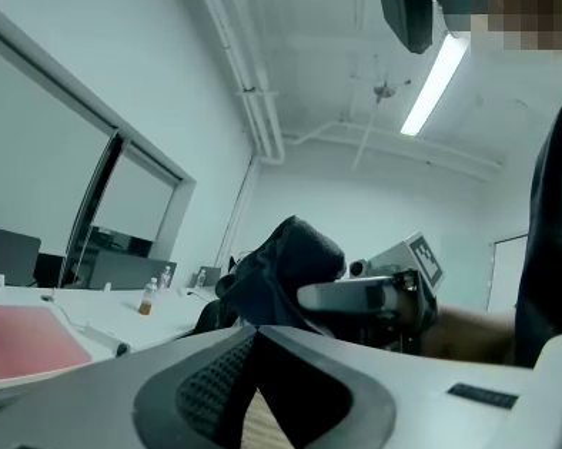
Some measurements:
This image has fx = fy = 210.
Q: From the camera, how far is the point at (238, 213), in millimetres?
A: Depth: 2324 mm.
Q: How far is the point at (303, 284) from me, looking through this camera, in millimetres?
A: Estimated at 156 mm.
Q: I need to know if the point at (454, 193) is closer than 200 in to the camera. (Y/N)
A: Y
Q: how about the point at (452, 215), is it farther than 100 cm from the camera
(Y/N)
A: Y
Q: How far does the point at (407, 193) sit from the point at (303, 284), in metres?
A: Approximately 2.718 m.
